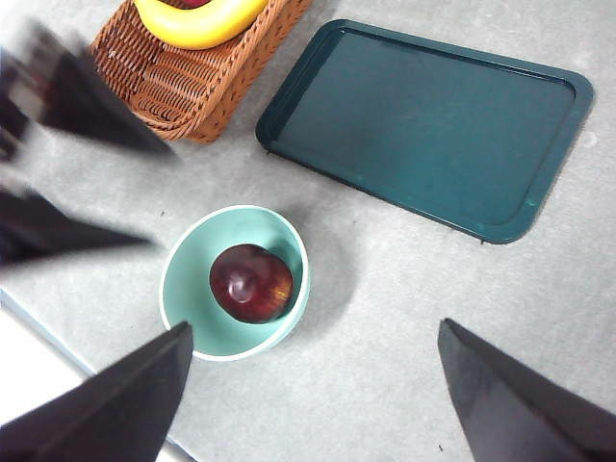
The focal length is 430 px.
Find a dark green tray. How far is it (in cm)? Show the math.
Position in the image: (427, 125)
Edge pixels: (297, 60), (560, 170)
Apparent size = √((560 - 297)² + (170 - 60)²) = 285 px
Actual size ≈ 27.1 cm
Distance = focal length × actual size / apparent size = 430 × 27.1 / 285 = 40.9 cm
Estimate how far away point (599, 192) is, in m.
0.326
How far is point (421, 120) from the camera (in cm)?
38.8
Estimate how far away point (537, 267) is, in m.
0.318
